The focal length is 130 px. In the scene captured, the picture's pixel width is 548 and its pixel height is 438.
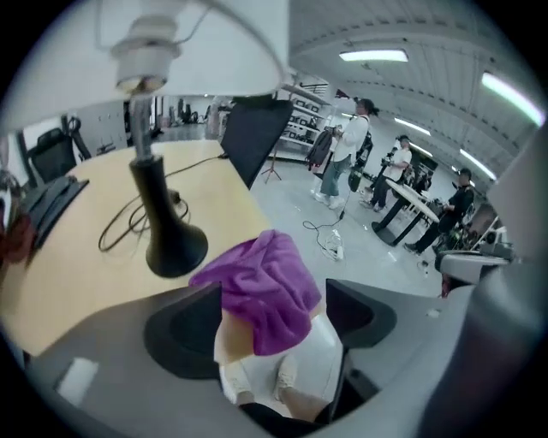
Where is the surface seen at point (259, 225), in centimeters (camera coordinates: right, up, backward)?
(-2.9, -1.3, -25.0)

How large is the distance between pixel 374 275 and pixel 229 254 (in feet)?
5.248

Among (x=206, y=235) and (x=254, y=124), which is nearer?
(x=206, y=235)

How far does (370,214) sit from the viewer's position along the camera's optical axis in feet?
7.208

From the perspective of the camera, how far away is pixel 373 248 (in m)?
1.449

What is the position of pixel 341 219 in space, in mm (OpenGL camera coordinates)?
(1000, -13, -1792)

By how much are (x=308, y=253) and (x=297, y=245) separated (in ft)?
0.447

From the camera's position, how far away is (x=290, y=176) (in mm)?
2600

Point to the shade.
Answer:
[197, 44]

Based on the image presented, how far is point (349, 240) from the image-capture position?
57.69 inches

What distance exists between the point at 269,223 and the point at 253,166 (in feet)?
0.943

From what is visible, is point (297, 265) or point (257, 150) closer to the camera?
point (297, 265)

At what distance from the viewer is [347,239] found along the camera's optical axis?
147.4cm

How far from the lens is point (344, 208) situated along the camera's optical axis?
2090mm

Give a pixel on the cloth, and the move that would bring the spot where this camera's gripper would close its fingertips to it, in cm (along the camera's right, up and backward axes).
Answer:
(265, 286), offset (-1.7, -2.3, -2.6)

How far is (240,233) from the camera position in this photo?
224 millimetres

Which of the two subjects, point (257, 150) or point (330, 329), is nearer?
point (257, 150)

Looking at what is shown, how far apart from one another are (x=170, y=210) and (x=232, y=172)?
1.022 feet

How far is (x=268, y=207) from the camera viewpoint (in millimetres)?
1607
